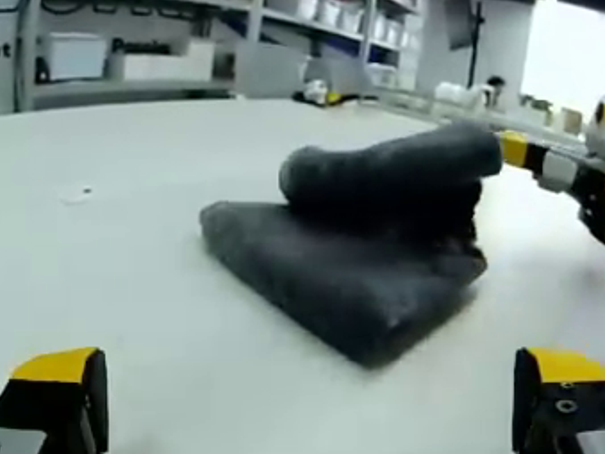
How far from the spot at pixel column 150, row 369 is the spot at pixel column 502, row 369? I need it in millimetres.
roughly 198mm
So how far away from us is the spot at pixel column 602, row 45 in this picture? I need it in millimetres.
roughly 3755mm
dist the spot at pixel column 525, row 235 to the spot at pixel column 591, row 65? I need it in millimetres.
roughly 5809mm
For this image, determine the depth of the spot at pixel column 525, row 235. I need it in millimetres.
roughly 401mm
